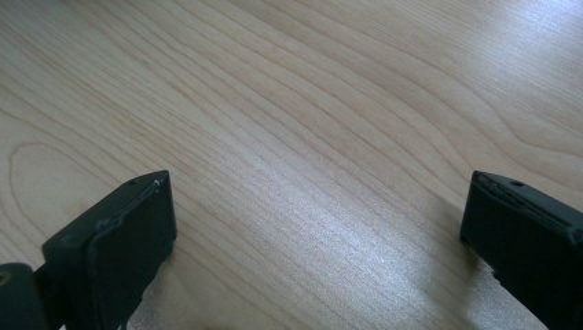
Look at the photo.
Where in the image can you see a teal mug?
I can't see the teal mug here.
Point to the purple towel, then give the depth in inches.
I can't tell, because I don't see any purple towel.
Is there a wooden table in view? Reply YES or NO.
YES
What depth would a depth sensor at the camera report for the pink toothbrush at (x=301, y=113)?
I don't see the pink toothbrush anywhere in the frame.
